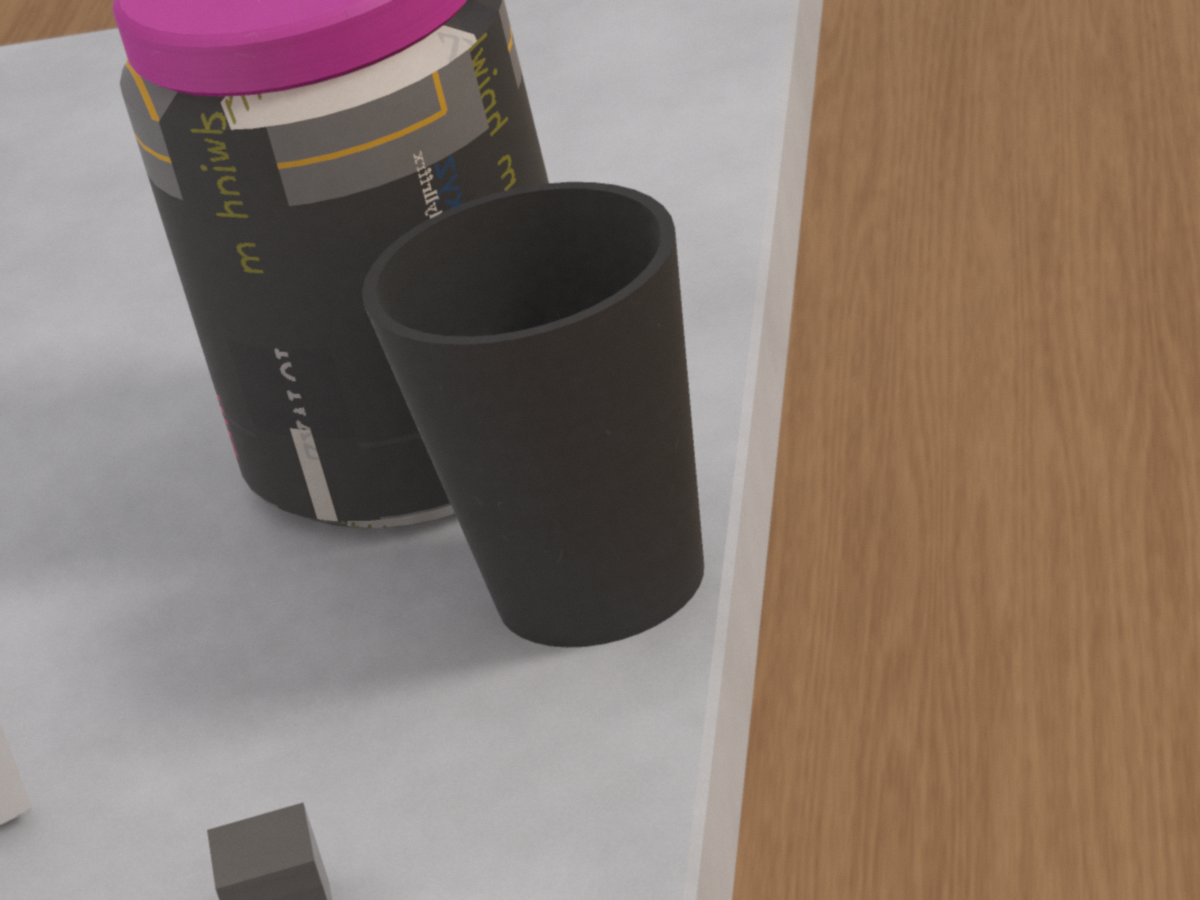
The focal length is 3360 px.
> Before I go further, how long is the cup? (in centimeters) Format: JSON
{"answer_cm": 9.9}
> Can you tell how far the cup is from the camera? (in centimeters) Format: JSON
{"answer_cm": 68.0}
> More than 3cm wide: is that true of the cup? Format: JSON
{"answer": true}
